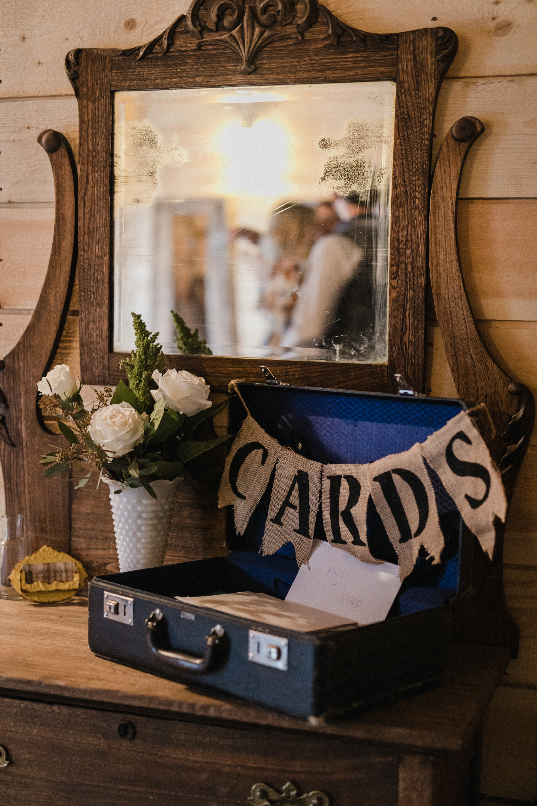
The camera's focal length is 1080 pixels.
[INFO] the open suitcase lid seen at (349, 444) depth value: 1.6 metres
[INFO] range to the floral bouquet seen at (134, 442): 1.6 metres
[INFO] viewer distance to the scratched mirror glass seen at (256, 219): 1.7 metres
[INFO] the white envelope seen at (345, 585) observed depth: 1.6 metres
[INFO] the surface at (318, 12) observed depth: 1.7 metres
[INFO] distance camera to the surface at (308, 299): 1.7 metres
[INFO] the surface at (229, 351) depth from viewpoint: 1.8 metres
